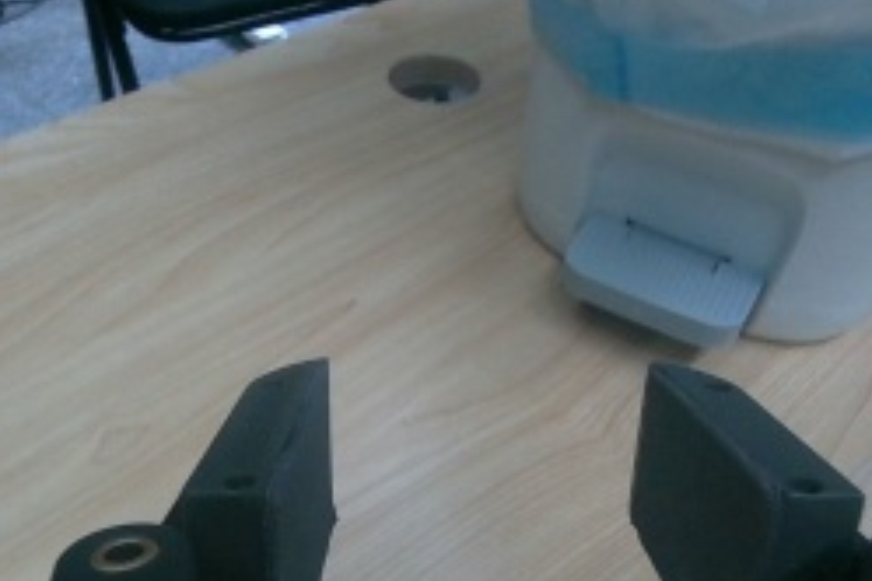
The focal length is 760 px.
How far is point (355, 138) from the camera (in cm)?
36.7
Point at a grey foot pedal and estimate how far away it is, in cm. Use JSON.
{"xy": [677, 288], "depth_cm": 26.8}
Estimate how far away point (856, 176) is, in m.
0.23
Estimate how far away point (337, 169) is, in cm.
35.1
